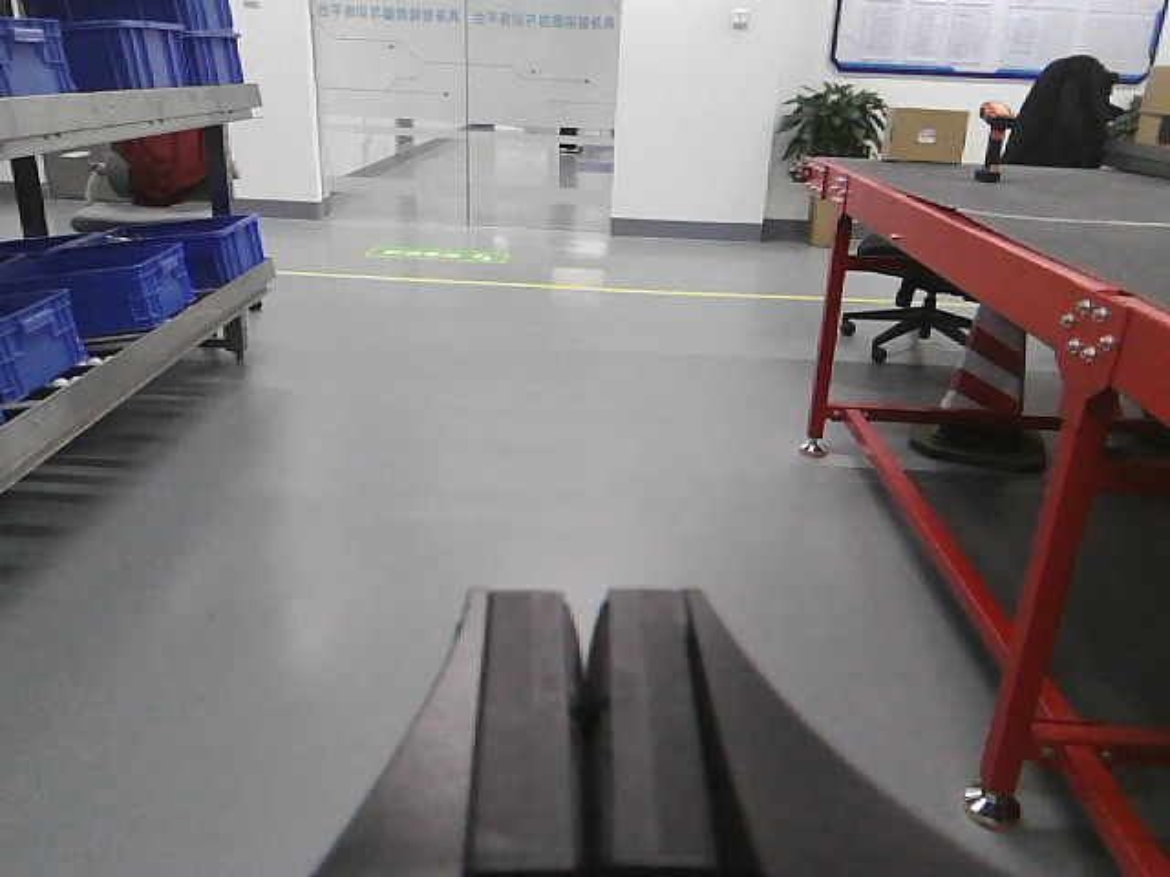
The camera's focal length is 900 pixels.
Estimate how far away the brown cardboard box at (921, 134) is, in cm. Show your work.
Real span ≈ 23.2 cm
Opposite edges: (886, 133), (964, 137)
Apparent span = √((964 - 886)² + (137 - 133)²) = 78 px
Depth = focal length × real span / apparent span = 900 × 23.2 / 78 = 267.7 cm
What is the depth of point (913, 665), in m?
1.669
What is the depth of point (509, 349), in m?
3.387
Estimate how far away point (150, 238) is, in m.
2.694
